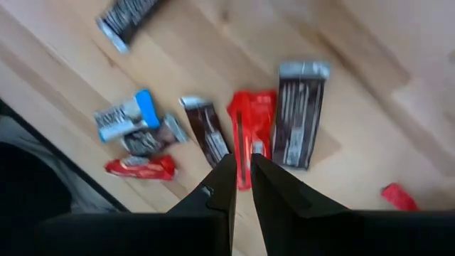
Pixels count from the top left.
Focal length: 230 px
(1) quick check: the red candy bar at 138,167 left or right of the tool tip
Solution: I'd say left.
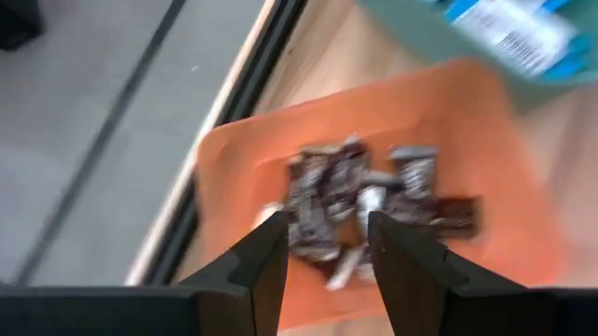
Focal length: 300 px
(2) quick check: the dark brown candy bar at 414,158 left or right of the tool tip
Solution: I'd say right.
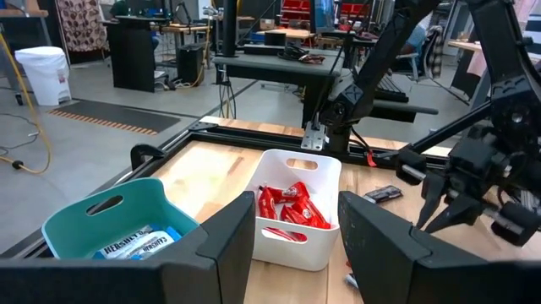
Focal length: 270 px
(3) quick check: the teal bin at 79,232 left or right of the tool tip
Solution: I'd say left.
